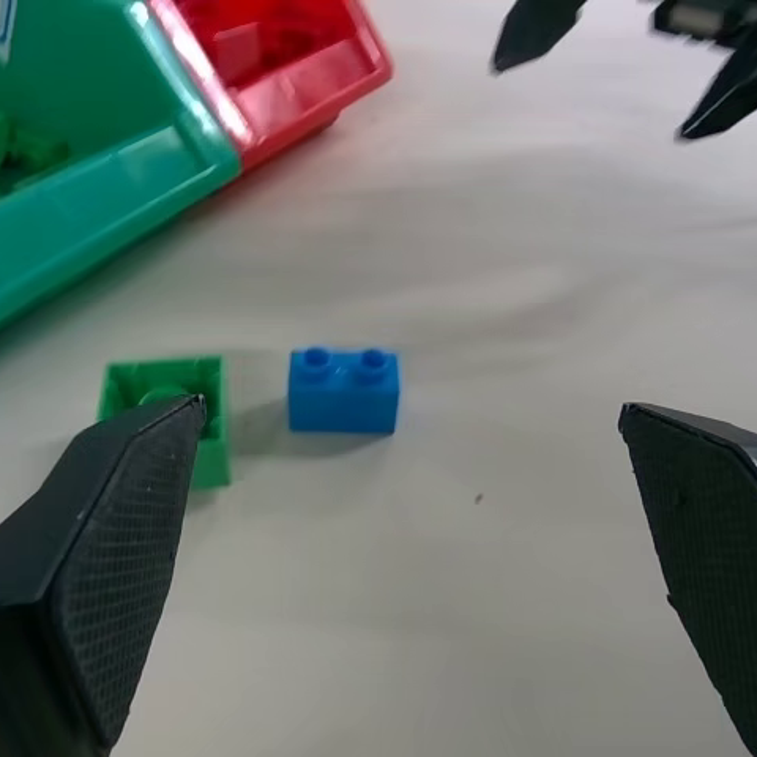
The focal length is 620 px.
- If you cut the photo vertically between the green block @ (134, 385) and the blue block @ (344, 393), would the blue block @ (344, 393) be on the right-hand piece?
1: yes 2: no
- 1
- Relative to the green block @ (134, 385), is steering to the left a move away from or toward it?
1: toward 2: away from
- 1
